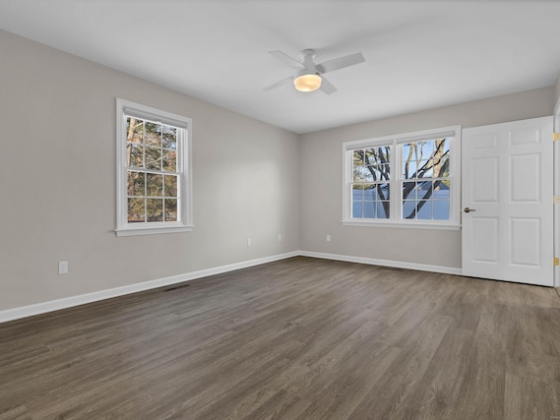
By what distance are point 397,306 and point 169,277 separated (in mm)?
2885

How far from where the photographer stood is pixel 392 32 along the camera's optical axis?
9.38 feet

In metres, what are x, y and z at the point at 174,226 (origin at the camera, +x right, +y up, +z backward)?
(-1.47, -0.23, -4.15)

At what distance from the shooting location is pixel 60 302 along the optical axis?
9.97 ft

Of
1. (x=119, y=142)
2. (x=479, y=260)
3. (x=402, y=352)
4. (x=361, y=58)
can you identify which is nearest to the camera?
(x=402, y=352)

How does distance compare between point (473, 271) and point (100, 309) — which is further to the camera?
point (473, 271)

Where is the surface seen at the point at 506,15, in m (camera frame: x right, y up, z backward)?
(1.92, 1.66, -2.63)

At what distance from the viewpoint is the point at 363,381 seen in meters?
1.86

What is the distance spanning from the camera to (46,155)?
2980mm

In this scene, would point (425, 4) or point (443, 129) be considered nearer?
point (425, 4)

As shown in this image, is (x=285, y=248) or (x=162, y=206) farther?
(x=285, y=248)

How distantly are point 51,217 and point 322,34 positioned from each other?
325 cm

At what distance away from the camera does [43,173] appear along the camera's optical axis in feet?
9.70

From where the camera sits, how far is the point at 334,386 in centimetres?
180

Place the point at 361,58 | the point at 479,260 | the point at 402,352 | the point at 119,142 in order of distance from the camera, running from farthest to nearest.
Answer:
1. the point at 479,260
2. the point at 119,142
3. the point at 361,58
4. the point at 402,352

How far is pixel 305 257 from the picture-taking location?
6.39m

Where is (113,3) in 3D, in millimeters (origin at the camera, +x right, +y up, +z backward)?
(-1350, 1675, -2393)

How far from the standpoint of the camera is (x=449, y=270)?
4.87 meters

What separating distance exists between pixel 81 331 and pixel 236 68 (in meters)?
3.13

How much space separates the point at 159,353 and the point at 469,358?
7.22 ft

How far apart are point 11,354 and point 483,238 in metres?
5.44

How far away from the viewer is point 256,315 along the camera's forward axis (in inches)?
116

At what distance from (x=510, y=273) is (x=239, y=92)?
4.54 meters
